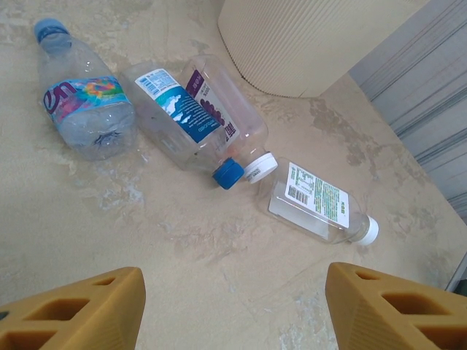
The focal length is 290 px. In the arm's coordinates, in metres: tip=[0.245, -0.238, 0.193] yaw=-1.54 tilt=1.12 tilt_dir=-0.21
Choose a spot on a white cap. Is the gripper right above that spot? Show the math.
White cap: pixel (265, 164)
Where the gripper would land: (130, 329)
Gap right in the image: about 0.101 m
Gap up in the image: about 0.161 m
Image right, in the arm's axes = (cos(yaw), sin(yaw)) = (cos(-1.54), sin(-1.54)) = (0.031, -1.000)
Image up, in the arm's axes = (-sin(yaw), cos(yaw)) = (1.000, 0.031)
Move = gap right * image right + gap up * image up = 0.101 * (0.031, -1.000) + 0.161 * (1.000, 0.031) = (0.164, -0.096) m
Target = tip + move = (0.245, -0.238) + (0.164, -0.096) = (0.409, -0.334) m
Length of the move = sqrt(0.164^2 + (-0.096)^2) = 0.190 m
Lined up (within 0.02 m)? 0.190 >= 0.02, so no
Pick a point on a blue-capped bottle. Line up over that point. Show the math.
Blue-capped bottle: pixel (171, 118)
Where the gripper would land: (130, 329)
Gap right in the image: about -0.008 m (measured parallel to the ground, though from here the point appears right of the landing spot)
Gap up in the image: about 0.179 m
Image right, in the arm's axes = (cos(yaw), sin(yaw)) = (cos(-1.54), sin(-1.54)) = (0.031, -1.000)
Image up, in the arm's axes = (-sin(yaw), cos(yaw)) = (1.000, 0.031)
Move = gap right * image right + gap up * image up = -0.008 * (0.031, -1.000) + 0.179 * (1.000, 0.031) = (0.179, 0.014) m
Target = tip + move = (0.245, -0.238) + (0.179, 0.014) = (0.424, -0.224) m
Length of the move = sqrt(0.179^2 + 0.014^2) = 0.180 m
Already lined up (within 0.02 m)? 0.180 >= 0.02, so no
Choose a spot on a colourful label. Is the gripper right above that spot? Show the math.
Colourful label: pixel (70, 96)
Where the gripper would land: (130, 329)
Gap right in the image: about -0.096 m
Gap up in the image: about 0.168 m
Image right, in the arm's axes = (cos(yaw), sin(yaw)) = (cos(-1.54), sin(-1.54)) = (0.031, -1.000)
Image up, in the arm's axes = (-sin(yaw), cos(yaw)) = (1.000, 0.031)
Move = gap right * image right + gap up * image up = -0.096 * (0.031, -1.000) + 0.168 * (1.000, 0.031) = (0.165, 0.101) m
Target = tip + move = (0.245, -0.238) + (0.165, 0.101) = (0.410, -0.137) m
Length of the move = sqrt(0.165^2 + 0.101^2) = 0.193 m
Lined up (within 0.02 m)? 0.193 >= 0.02, so no
